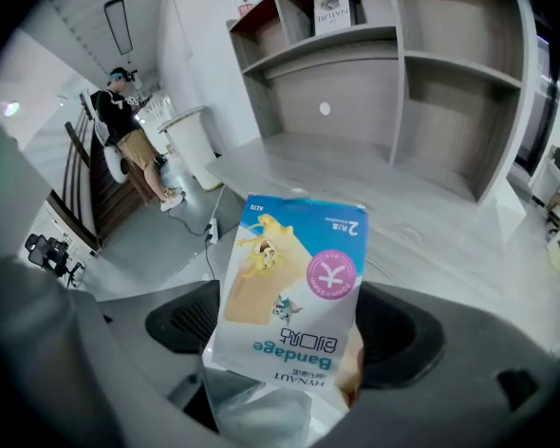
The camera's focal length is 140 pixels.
Locate the small blue-and-white bandage packet with one point.
=> [297, 298]
Checking: how far is point [232, 107] from my camera right now?
=> About 90.4 centimetres.
Along the viewing direction, how far away is point [385, 177]?
=> About 28.5 centimetres.
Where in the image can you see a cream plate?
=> Not in view.
